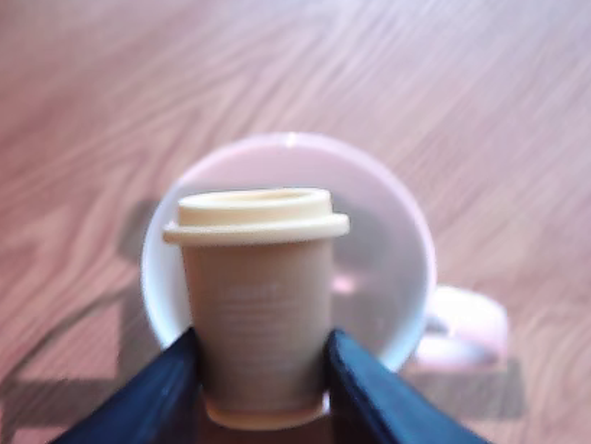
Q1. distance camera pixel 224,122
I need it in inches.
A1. Roughly 11.5 in from the viewpoint.

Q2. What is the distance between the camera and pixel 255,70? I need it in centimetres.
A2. 30.4 cm from the camera.

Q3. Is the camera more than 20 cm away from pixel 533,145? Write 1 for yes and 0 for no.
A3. 1

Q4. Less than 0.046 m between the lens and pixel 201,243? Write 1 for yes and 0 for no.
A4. 0

